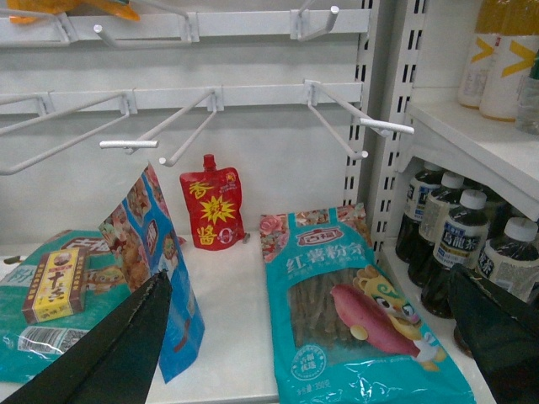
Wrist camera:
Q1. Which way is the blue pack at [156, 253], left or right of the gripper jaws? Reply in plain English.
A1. The answer is left.

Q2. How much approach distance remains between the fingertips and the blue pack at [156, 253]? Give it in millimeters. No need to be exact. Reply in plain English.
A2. 214 millimetres or so.

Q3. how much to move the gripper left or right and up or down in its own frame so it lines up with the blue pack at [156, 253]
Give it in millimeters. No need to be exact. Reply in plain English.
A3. Move 136 millimetres to the left and 156 millimetres down.

